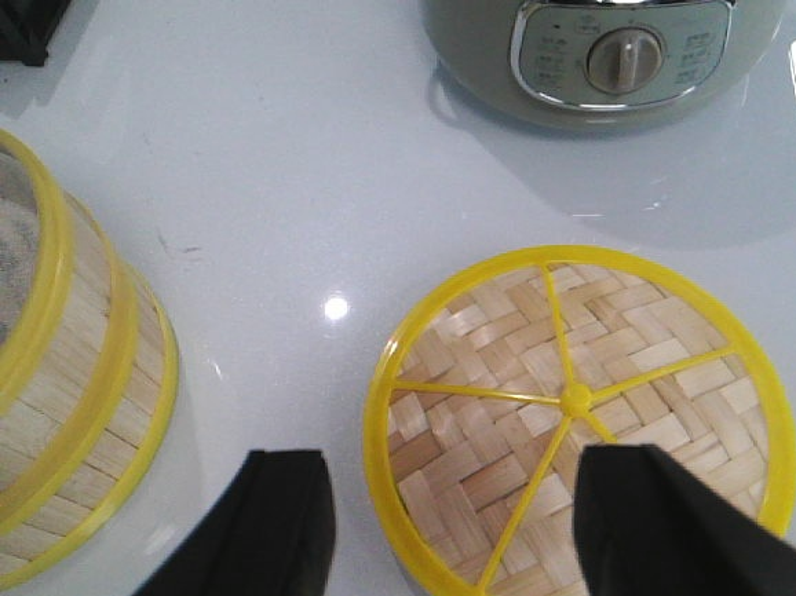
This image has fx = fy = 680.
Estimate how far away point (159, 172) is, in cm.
48.0
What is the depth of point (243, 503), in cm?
9.1
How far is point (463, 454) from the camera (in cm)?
34.2
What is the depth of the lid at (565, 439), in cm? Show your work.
Actual span: about 22.2 cm
Edges: (397, 553), (738, 323)
Apparent span = sqrt((738 - 397)^2 + (553 - 323)^2) = 411 px
Depth = focal length * actual span / apparent span = 680 * 22.2 / 411 = 36.7 cm
